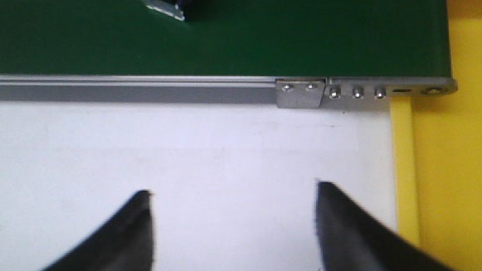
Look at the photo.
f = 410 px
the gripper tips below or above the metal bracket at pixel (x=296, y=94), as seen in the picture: below
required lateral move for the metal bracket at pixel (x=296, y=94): right
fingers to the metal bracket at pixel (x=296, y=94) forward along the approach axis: 17.8 centimeters
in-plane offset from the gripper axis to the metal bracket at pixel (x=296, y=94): 4.3 centimeters to the right, 2.4 centimeters down
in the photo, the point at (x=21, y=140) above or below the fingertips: above
